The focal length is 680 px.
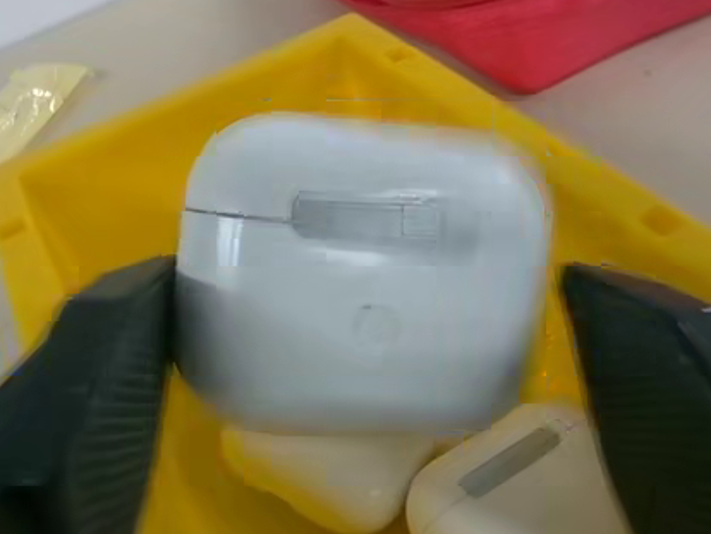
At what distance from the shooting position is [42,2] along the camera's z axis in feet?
1.492

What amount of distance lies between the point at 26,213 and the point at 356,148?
120 millimetres

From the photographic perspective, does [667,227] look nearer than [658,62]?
Yes

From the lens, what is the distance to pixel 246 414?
92 millimetres

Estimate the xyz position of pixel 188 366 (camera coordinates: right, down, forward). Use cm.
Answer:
(-2.3, 1.4, 9.3)

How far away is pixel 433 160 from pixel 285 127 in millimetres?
20

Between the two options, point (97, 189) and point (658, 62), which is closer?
point (97, 189)

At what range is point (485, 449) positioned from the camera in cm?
16.2

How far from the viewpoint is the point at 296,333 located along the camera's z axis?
8.9 centimetres

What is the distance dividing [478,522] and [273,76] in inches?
5.30

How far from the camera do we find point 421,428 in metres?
0.092

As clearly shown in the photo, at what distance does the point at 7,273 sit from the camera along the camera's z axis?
0.159m

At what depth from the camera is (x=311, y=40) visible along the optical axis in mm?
205

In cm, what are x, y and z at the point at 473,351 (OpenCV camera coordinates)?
(1.5, 1.1, 9.0)

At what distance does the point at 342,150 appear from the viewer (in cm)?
9.0

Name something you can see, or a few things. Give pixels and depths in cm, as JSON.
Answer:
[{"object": "white case", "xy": [361, 275], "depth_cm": 8.8}]

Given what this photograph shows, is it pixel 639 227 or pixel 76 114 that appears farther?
pixel 76 114

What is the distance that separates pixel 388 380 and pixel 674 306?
1.39 inches
